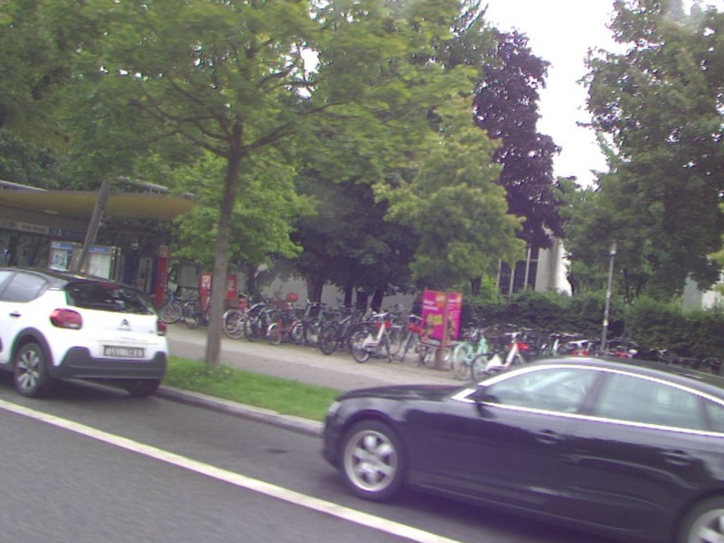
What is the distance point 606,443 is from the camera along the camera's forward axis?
16.3 feet

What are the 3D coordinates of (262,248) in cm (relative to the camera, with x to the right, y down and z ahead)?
(-283, -63, 2218)

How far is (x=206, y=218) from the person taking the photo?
20.5 meters

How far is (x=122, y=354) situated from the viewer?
31.0ft

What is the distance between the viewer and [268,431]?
872 cm

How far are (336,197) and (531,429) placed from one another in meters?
23.8

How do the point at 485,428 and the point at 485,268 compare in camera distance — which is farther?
the point at 485,268

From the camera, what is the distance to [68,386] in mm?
10433

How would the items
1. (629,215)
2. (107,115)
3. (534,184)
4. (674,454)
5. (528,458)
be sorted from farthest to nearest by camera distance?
1. (534,184)
2. (629,215)
3. (107,115)
4. (528,458)
5. (674,454)

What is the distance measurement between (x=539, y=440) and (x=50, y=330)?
20.3 feet

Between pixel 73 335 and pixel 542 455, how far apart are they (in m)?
6.07

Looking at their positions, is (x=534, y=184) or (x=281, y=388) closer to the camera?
(x=281, y=388)

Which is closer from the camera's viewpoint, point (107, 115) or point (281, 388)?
point (281, 388)

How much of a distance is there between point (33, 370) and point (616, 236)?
18833 millimetres

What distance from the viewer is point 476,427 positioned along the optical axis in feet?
18.1

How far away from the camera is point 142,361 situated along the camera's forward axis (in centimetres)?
959

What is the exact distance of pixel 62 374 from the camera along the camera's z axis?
892 centimetres

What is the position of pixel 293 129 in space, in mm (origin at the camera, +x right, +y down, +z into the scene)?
(-921, -1878, 10638)

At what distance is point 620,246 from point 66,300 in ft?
60.0

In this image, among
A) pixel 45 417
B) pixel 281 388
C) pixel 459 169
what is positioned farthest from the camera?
pixel 459 169

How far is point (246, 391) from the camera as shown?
416 inches

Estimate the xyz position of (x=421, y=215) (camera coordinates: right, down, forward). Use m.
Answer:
(1.33, -1.18, 16.41)

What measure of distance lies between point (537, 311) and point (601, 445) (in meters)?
30.1
